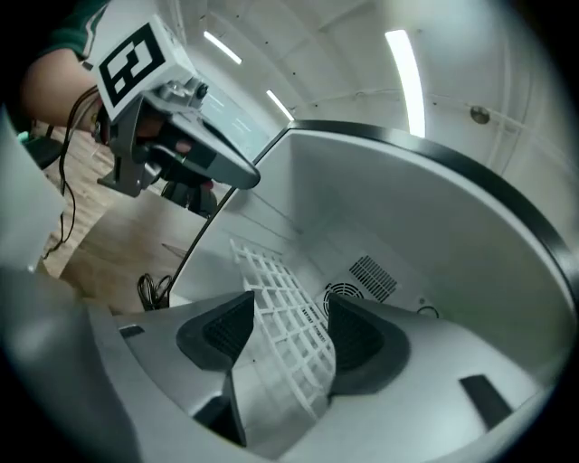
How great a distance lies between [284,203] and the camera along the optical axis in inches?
9.55

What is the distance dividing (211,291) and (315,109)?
4.35 meters

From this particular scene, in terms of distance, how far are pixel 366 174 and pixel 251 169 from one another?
0.392ft

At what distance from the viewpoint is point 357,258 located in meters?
0.25

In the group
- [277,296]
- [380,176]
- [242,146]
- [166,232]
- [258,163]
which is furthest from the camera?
[242,146]

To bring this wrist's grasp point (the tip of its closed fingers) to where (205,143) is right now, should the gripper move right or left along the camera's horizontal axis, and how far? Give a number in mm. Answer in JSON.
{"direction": "left", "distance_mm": 59}

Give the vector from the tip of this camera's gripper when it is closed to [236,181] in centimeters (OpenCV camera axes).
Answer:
(-4.7, -10.2, 1.5)

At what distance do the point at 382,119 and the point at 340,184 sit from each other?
3101mm

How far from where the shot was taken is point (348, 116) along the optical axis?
2387 millimetres

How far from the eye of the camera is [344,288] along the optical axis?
0.24m

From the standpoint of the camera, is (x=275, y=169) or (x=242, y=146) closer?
(x=275, y=169)

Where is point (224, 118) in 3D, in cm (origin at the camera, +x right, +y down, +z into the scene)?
(-174.4, -294.2, 270.5)

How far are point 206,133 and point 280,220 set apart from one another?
19.2 centimetres

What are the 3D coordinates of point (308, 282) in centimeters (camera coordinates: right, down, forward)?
(3.7, 11.3, 29.1)

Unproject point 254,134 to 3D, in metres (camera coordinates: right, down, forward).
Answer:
(-1.076, -2.787, 3.342)

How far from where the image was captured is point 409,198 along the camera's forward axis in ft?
0.31

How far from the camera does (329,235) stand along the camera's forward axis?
30.9cm

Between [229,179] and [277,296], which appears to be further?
[277,296]

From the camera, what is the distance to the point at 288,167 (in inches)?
7.98

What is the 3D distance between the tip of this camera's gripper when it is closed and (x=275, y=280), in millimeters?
149

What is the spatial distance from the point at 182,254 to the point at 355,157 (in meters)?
0.52

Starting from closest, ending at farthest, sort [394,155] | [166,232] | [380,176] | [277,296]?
[394,155] → [380,176] → [277,296] → [166,232]

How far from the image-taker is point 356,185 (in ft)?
0.51

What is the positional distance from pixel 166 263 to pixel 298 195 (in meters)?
0.40

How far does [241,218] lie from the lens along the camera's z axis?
8.50 inches

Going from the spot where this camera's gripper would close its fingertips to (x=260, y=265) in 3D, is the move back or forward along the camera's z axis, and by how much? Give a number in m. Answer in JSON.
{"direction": "forward", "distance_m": 0.142}

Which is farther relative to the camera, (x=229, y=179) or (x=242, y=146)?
(x=242, y=146)
